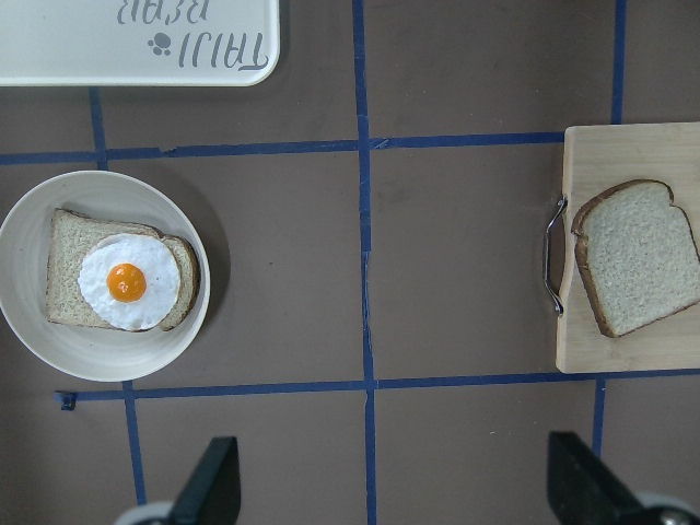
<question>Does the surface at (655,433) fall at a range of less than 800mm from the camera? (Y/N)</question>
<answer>Y</answer>
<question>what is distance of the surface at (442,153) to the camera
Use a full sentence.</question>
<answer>The surface at (442,153) lies at roughly 47.8cm from the camera.</answer>
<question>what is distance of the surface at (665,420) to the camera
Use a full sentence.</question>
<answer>Measured from the camera, the surface at (665,420) is 52.9cm away.</answer>
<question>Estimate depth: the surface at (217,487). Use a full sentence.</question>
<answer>The distance from the camera to the surface at (217,487) is 12.2cm.</answer>
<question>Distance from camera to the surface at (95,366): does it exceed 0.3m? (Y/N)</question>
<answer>Y</answer>
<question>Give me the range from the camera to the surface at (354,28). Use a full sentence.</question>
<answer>The distance between the lens and the surface at (354,28) is 45.7cm.</answer>
